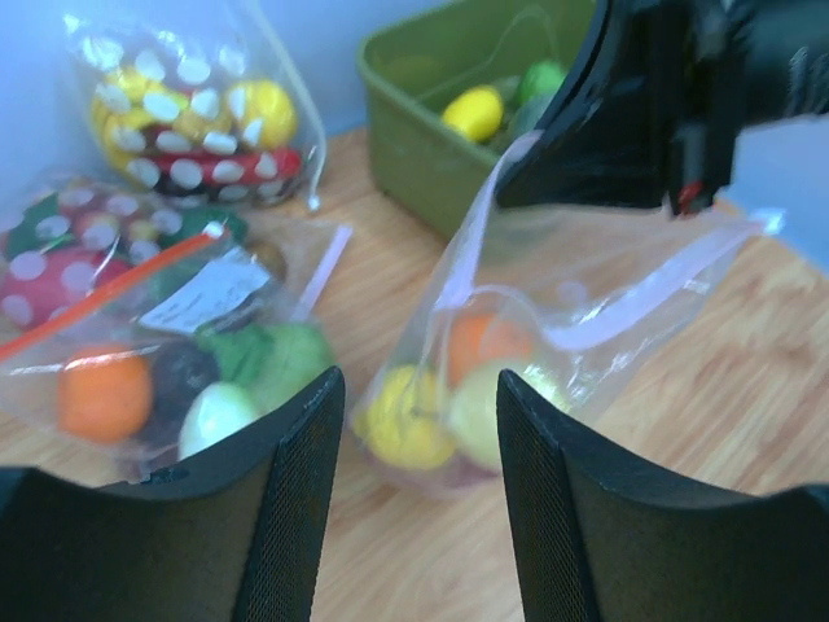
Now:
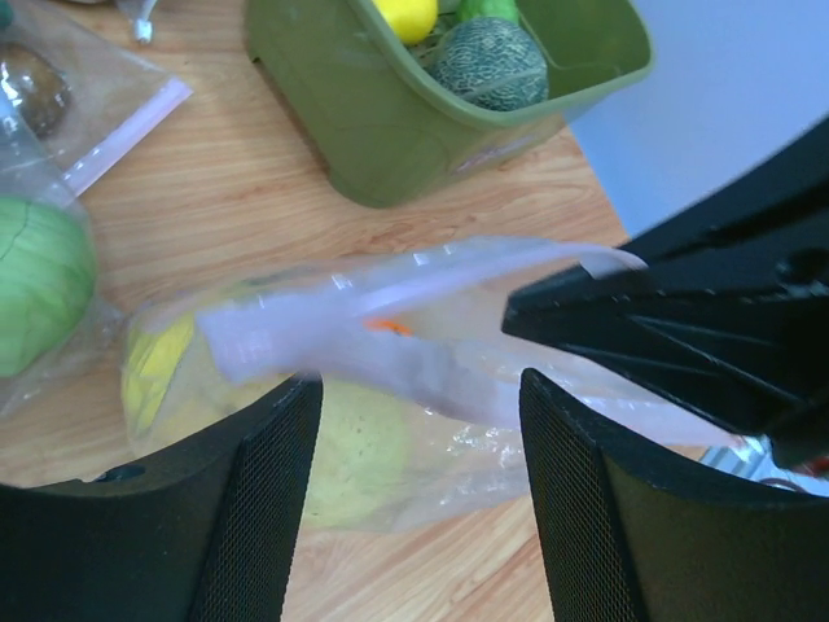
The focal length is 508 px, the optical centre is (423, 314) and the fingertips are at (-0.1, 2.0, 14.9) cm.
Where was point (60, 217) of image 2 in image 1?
[307, 326]
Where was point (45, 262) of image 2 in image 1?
[308, 354]
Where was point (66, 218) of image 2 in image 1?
[310, 326]
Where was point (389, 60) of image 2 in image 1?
[469, 159]
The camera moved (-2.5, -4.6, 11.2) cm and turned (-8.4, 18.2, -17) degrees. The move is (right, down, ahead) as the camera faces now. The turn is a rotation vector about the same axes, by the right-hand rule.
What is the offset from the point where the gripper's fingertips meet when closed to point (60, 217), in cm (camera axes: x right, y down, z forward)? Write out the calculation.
Match in image 1: (307, 326)
Lens distortion: too large to triangulate
Estimated depth ≈ 25.9 cm
Right of the camera ≈ -18.8 cm
Down from the camera ≈ -5.1 cm
Offset = (right, down, depth) − fingertips = (-18.8, -5.1, 25.9) − (-0.1, 2.0, 14.9) = (-18.7, -7.1, 11.0) cm
Between the fingers? no
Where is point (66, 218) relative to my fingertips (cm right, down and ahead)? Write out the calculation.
Match in image 1: (310, 326)
Lens distortion: too large to triangulate
Estimated depth ≈ 26.2 cm
Right of the camera ≈ -18.7 cm
Down from the camera ≈ -5.0 cm
Offset = (right, down, depth) − fingertips = (-18.7, -5.0, 26.2) − (-0.1, 2.0, 14.9) = (-18.6, -7.0, 11.3) cm
Between the fingers? no
